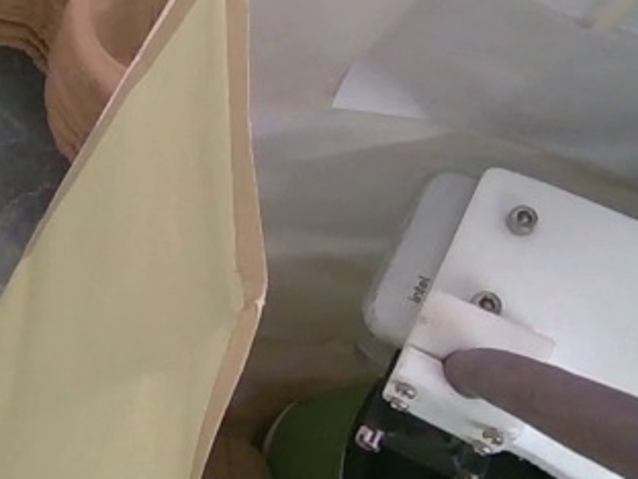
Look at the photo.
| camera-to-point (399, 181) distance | 215 millimetres. |
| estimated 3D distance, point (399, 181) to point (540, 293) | 71 millimetres. |
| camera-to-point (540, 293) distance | 150 millimetres. |
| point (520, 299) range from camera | 150 millimetres. |
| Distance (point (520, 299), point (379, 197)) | 78 millimetres. |
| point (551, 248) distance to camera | 154 millimetres. |
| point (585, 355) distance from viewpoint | 147 millimetres. |
